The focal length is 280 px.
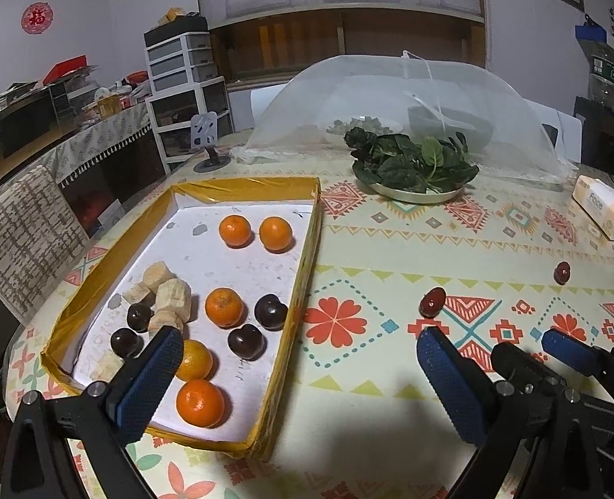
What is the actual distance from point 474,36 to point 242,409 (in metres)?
1.72

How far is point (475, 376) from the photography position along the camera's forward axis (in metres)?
0.07

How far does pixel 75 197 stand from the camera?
1137mm

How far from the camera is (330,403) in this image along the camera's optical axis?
6.97 inches

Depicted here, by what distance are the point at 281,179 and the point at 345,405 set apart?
0.28 metres

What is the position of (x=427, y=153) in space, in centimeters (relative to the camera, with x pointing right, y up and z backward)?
(17.3, 13.6, -35.6)

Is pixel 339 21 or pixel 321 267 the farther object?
pixel 339 21

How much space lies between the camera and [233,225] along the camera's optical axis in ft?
1.00

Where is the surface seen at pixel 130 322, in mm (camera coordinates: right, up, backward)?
(-166, -70, -219)

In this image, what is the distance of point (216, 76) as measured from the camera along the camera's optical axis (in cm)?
134.1

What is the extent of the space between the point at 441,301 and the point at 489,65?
1.53 meters

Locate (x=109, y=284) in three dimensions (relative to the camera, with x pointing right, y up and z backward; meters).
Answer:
(-0.233, -0.042, -0.267)

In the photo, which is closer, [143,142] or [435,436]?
[435,436]

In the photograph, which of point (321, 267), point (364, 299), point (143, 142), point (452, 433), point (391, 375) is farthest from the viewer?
point (143, 142)

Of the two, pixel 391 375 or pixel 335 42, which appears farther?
pixel 335 42

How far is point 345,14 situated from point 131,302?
163.6cm

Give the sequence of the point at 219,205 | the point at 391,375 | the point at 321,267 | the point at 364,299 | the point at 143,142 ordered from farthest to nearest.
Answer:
the point at 143,142 → the point at 219,205 → the point at 321,267 → the point at 364,299 → the point at 391,375

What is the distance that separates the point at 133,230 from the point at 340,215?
27.3 centimetres

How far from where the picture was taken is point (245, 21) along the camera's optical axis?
115.9cm

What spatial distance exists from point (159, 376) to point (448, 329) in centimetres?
22.1

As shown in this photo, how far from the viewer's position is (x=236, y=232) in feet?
1.00

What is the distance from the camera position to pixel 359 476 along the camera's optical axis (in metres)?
0.13

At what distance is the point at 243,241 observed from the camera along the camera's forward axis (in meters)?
0.31
